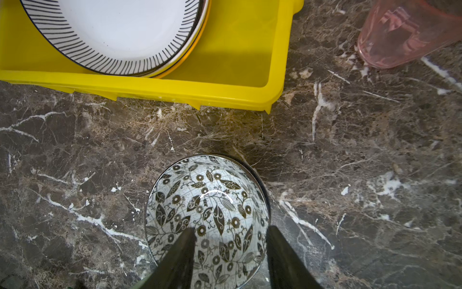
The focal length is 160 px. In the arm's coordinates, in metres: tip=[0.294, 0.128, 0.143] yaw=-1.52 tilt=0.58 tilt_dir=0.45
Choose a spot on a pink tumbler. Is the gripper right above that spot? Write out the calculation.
Pink tumbler: pixel (406, 29)
Going straight down, the gripper lands at: (248, 198)
Offset right in the image: about 0.134 m
Offset up in the image: about 0.138 m
Image right, in the arm's axes = (cos(yaw), sin(yaw)) = (cos(-1.52), sin(-1.52)) = (0.051, -0.999)
Image up, in the arm's axes = (-sin(yaw), cos(yaw)) = (0.999, 0.051)
Move = offset right * image right + offset up * image up = 0.134 * (0.051, -0.999) + 0.138 * (0.999, 0.051) = (0.145, -0.127) m
Target = tip + move = (0.294, 0.128) + (0.145, -0.127) = (0.439, 0.001) m
Length of the move = sqrt(0.145^2 + (-0.127)^2) = 0.193 m
Lined up (within 0.02 m)? 0.193 >= 0.02, so no
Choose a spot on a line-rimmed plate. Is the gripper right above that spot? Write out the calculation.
Line-rimmed plate: pixel (119, 37)
Going straight down, the gripper lands at: (248, 198)
Offset right in the image: about -0.184 m
Offset up in the image: about 0.201 m
Image right, in the arm's axes = (cos(yaw), sin(yaw)) = (cos(-1.52), sin(-1.52)) = (0.051, -0.999)
Image up, in the arm's axes = (-sin(yaw), cos(yaw)) = (0.999, 0.051)
Move = offset right * image right + offset up * image up = -0.184 * (0.051, -0.999) + 0.201 * (0.999, 0.051) = (0.191, 0.194) m
Target = tip + move = (0.294, 0.128) + (0.191, 0.194) = (0.485, 0.322) m
Length of the move = sqrt(0.191^2 + 0.194^2) = 0.272 m
Lined up (within 0.02 m)? 0.272 >= 0.02, so no
